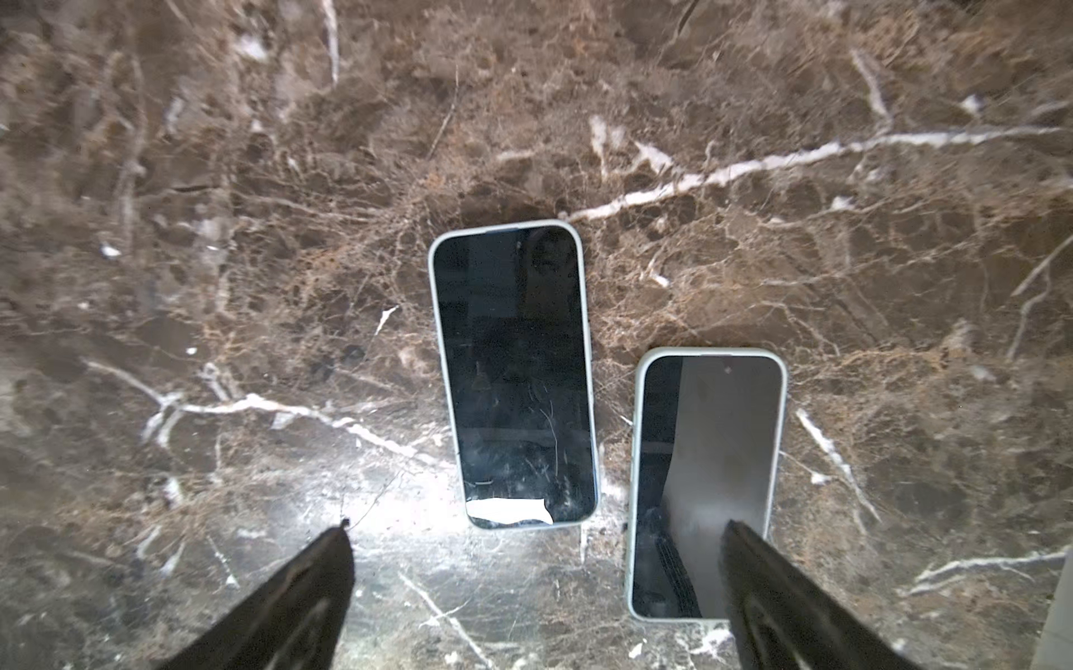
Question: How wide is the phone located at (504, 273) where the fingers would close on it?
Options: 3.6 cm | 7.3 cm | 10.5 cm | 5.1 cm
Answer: 7.3 cm

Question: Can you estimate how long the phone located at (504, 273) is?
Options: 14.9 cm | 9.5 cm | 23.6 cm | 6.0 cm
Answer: 14.9 cm

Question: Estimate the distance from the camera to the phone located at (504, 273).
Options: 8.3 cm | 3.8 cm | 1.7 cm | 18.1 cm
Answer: 18.1 cm

